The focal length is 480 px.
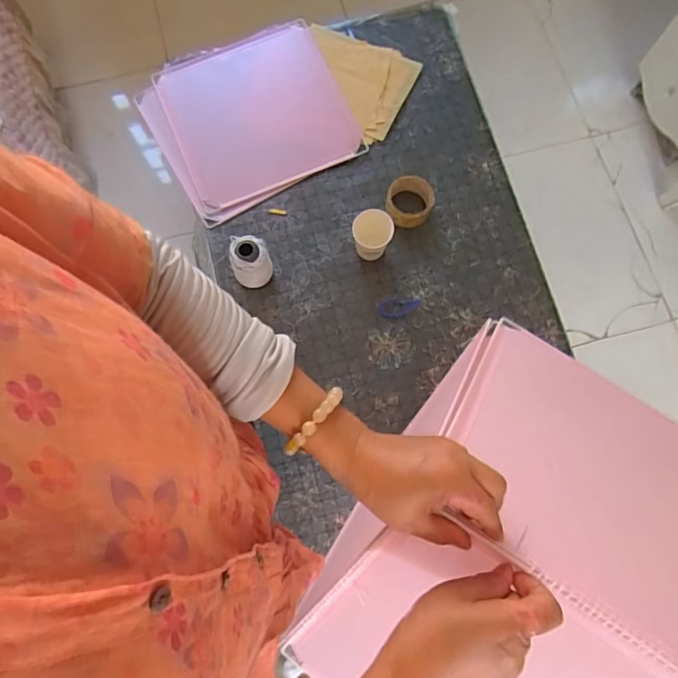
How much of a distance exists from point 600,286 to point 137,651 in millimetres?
1553

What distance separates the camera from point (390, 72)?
41.13 inches

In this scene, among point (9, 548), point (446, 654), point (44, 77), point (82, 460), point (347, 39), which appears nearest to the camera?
point (9, 548)

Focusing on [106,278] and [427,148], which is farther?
[427,148]

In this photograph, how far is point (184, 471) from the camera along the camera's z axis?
0.684 ft

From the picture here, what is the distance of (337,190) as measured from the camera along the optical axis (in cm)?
99.4

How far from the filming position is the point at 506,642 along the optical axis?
0.309m

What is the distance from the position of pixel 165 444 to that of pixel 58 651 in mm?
77

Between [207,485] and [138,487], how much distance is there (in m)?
0.052

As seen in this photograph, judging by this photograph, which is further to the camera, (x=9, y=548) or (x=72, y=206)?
(x=72, y=206)

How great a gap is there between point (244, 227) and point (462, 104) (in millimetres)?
526

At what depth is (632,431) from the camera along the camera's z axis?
0.594 meters

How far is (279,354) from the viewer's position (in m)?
0.348

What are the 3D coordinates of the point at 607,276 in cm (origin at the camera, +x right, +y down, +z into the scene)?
(79.1, -18.3, 146.3)

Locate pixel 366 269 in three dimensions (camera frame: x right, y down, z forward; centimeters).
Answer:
(5.1, -13.4, 94.3)

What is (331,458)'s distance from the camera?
0.353m

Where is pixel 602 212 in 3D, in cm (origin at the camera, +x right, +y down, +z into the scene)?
(81.1, -38.9, 153.7)

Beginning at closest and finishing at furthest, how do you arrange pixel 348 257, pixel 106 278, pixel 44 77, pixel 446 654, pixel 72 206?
pixel 72 206 < pixel 106 278 < pixel 446 654 < pixel 348 257 < pixel 44 77

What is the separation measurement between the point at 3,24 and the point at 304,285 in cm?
111.4

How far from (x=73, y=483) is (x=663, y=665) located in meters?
0.403

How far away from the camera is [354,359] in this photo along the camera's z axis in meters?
0.903

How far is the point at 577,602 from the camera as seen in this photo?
0.349m

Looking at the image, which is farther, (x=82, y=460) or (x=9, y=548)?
(x=82, y=460)
